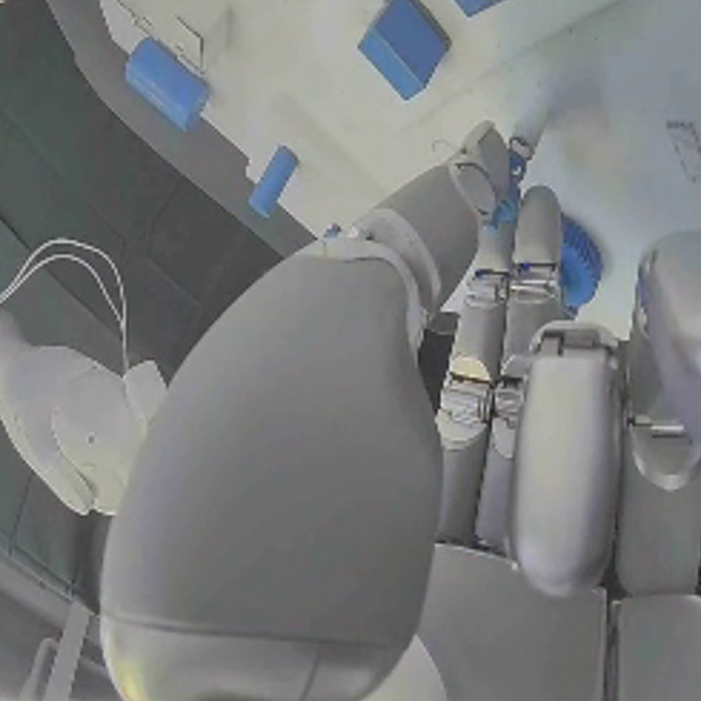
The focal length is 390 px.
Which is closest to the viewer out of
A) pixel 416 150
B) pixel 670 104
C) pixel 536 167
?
pixel 670 104

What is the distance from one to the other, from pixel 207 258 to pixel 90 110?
0.581 metres

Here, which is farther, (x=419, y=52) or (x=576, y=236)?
(x=576, y=236)

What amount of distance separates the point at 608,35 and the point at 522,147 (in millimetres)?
40

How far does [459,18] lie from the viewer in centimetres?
9.3

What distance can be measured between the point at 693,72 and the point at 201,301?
1.324 meters

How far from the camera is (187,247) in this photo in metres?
1.235

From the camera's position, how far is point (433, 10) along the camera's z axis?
9.5cm

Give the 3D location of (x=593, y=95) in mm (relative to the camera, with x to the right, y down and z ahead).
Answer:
(72, -62, 91)

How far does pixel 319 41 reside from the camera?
0.476 ft

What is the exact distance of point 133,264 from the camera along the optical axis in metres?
1.180

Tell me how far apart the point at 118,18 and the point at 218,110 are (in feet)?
0.369

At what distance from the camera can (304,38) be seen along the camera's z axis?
0.151 meters

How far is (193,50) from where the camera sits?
0.585 ft

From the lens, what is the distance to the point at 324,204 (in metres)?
0.286

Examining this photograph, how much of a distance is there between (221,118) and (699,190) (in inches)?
13.14

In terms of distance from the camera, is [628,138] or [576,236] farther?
[576,236]

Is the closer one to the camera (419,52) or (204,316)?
(419,52)

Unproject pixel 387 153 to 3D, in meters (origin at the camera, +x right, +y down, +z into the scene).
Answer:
(0.018, -0.083, 0.192)

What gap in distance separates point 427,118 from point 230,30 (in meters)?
0.122

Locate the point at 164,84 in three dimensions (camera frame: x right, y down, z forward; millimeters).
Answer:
(-144, -156, 248)

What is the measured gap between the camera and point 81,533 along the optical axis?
1.216 meters

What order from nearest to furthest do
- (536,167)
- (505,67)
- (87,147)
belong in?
(505,67) → (536,167) → (87,147)
